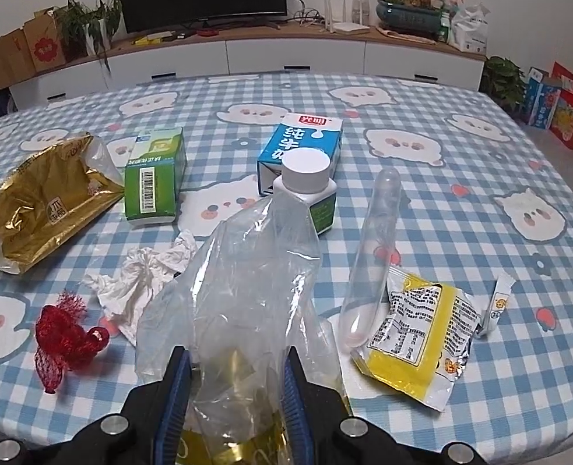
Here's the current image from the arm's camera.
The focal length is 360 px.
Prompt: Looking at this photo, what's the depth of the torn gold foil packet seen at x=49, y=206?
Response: The range from the camera to the torn gold foil packet seen at x=49, y=206 is 0.298 metres.

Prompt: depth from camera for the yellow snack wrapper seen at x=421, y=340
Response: The range from the camera to the yellow snack wrapper seen at x=421, y=340 is 0.218 metres.

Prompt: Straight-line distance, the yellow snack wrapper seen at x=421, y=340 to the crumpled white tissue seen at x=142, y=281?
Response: The Euclidean distance from the yellow snack wrapper seen at x=421, y=340 to the crumpled white tissue seen at x=142, y=281 measures 0.197 metres.

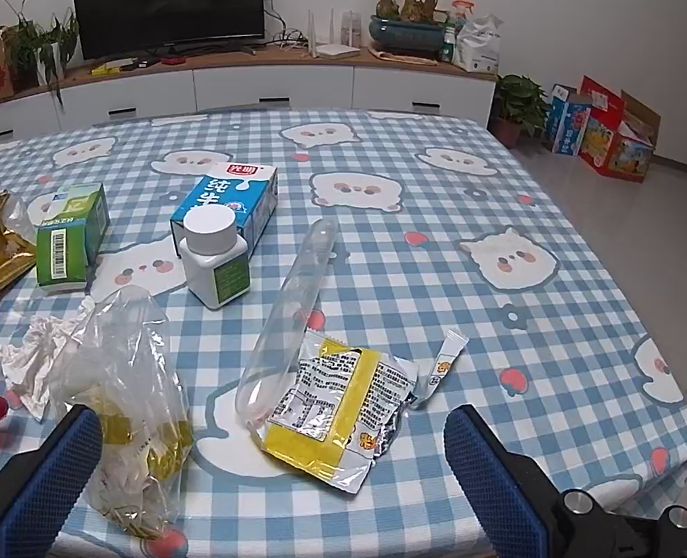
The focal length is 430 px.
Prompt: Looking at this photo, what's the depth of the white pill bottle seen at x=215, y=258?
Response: The range from the camera to the white pill bottle seen at x=215, y=258 is 0.286 metres.

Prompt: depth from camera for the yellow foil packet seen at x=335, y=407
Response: The range from the camera to the yellow foil packet seen at x=335, y=407 is 0.242 metres.

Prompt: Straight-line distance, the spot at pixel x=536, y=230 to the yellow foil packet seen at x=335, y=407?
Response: The Euclidean distance from the spot at pixel x=536, y=230 to the yellow foil packet seen at x=335, y=407 measures 0.327 metres.

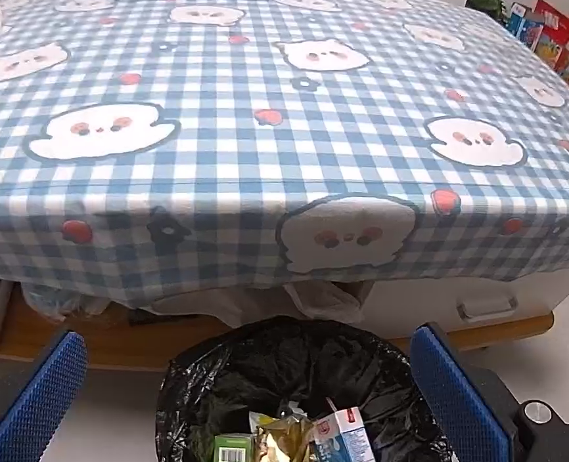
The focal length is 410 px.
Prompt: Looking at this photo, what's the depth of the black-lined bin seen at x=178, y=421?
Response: The range from the camera to the black-lined bin seen at x=178, y=421 is 0.340 metres.

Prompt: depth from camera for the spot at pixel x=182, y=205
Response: The range from the camera to the spot at pixel x=182, y=205 is 0.257 metres.

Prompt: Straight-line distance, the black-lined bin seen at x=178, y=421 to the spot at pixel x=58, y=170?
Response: The Euclidean distance from the black-lined bin seen at x=178, y=421 to the spot at pixel x=58, y=170 measures 0.247 metres.

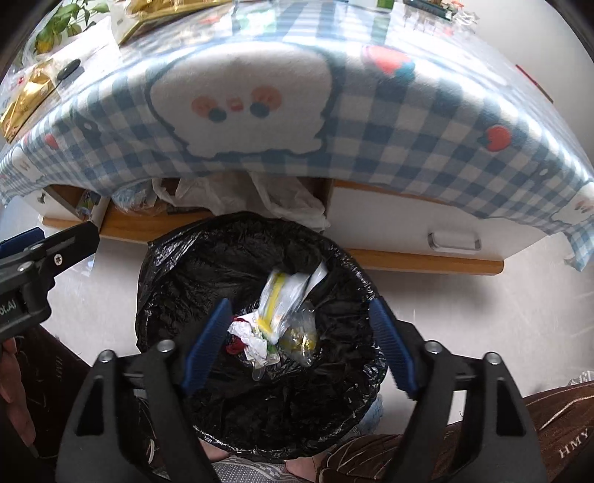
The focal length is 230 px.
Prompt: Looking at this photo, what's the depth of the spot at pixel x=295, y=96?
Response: The range from the camera to the spot at pixel x=295, y=96 is 0.095 metres.

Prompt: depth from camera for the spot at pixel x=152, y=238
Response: The range from the camera to the spot at pixel x=152, y=238 is 0.362 metres.

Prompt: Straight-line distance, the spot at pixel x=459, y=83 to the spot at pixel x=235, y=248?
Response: The Euclidean distance from the spot at pixel x=459, y=83 to the spot at pixel x=235, y=248 measures 0.281 metres.

